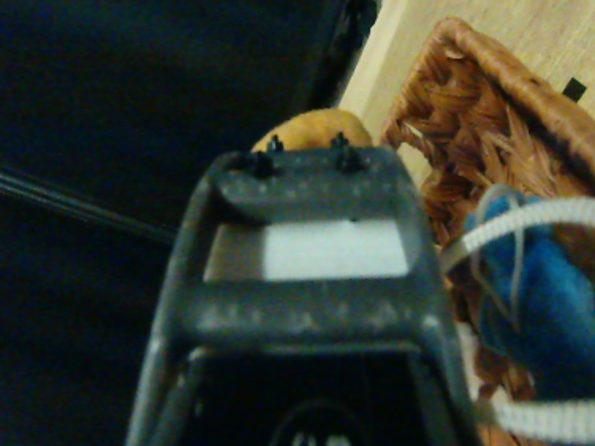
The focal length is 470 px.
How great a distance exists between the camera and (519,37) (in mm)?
276

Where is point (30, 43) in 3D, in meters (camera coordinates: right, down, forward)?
(-0.270, -0.176, 0.465)

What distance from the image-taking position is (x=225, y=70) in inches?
19.85

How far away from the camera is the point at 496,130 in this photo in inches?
9.35

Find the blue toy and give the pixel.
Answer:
(546, 315)

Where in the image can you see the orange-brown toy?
(303, 125)

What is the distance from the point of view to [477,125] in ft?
0.802

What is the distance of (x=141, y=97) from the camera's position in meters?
0.508

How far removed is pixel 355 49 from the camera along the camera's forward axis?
52.7cm

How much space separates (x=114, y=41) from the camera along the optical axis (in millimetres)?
474

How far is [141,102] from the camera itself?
0.510 m

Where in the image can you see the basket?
[492, 98]
